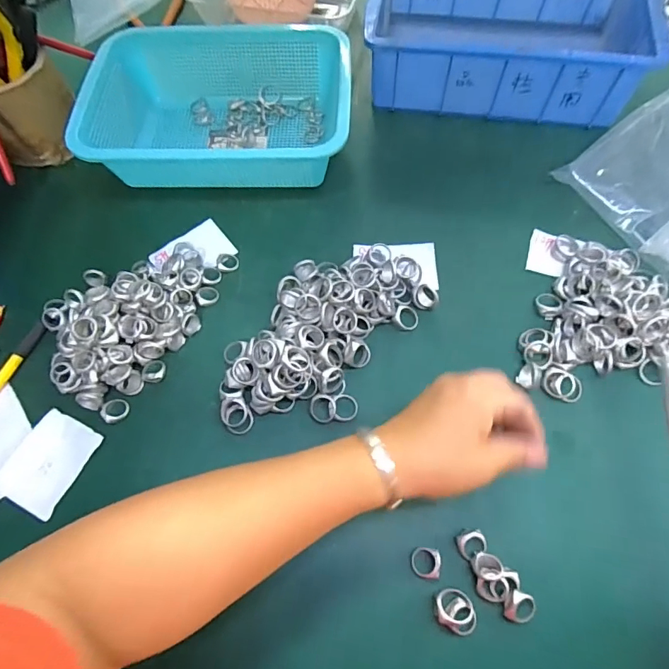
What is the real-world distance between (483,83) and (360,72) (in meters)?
0.162

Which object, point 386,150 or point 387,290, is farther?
point 386,150

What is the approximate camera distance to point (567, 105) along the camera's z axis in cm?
47.3

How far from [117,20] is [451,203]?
0.498 metres

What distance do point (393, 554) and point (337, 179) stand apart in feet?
1.224

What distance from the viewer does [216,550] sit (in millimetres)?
225

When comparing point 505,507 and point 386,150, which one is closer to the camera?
point 505,507

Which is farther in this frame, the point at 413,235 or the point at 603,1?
the point at 603,1

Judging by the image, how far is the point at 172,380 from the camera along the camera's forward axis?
0.383 meters

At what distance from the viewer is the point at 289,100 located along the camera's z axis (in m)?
0.511

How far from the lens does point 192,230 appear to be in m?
0.446

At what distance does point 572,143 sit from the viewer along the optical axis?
474 millimetres

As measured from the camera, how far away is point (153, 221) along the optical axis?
1.521 feet

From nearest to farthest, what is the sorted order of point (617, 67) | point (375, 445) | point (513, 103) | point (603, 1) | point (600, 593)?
point (375, 445), point (600, 593), point (617, 67), point (513, 103), point (603, 1)

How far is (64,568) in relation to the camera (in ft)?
0.680

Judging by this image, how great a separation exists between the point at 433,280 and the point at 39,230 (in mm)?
419

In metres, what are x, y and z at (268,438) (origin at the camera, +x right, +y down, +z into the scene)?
(-0.055, 0.086, 0.359)

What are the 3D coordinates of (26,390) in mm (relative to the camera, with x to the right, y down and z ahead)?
(-273, 49, 385)

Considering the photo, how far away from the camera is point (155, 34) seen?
0.498 meters

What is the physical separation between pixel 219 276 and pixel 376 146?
0.241 meters

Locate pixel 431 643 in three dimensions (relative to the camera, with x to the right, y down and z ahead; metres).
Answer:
(0.065, 0.208, 0.292)

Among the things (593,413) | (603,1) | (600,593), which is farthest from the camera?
(603,1)

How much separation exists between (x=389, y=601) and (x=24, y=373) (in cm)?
36.3
